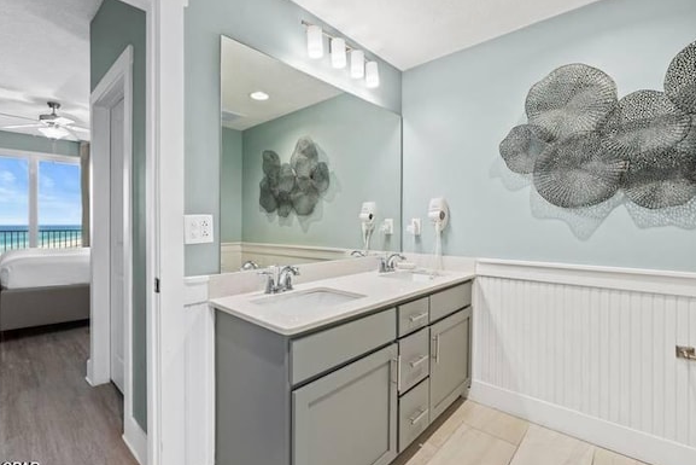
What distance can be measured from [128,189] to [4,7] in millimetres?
1554

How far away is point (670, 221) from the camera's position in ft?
5.59

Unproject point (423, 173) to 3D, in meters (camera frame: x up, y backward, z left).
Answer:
(0.43, -2.56, -0.55)

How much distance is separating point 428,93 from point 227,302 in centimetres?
204

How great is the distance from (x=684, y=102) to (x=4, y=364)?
188 inches

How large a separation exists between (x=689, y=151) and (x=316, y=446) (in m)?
2.05

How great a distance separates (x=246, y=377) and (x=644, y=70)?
91.7 inches

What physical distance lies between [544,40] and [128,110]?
7.66 feet

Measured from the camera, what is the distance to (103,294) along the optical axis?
7.85ft

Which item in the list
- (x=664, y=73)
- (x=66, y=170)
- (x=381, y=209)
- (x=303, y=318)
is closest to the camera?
(x=303, y=318)

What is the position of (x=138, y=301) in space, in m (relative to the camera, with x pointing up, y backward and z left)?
(-0.35, -1.72, 1.07)

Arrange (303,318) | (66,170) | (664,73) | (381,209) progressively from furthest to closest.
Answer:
(66,170) > (381,209) > (664,73) > (303,318)

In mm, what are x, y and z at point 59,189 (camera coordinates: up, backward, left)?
(720, -5569, 4784)

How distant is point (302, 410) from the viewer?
1.16 metres

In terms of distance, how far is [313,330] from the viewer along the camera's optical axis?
1209 millimetres

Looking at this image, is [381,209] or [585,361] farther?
[381,209]

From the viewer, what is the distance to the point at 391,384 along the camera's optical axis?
155 centimetres

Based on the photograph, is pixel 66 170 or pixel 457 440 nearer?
pixel 457 440

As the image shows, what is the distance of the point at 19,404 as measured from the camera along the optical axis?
2.13 meters

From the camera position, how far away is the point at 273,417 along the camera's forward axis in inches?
46.1

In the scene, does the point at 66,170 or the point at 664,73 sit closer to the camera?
the point at 664,73

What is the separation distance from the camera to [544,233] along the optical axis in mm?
2055

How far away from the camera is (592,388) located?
1912 mm
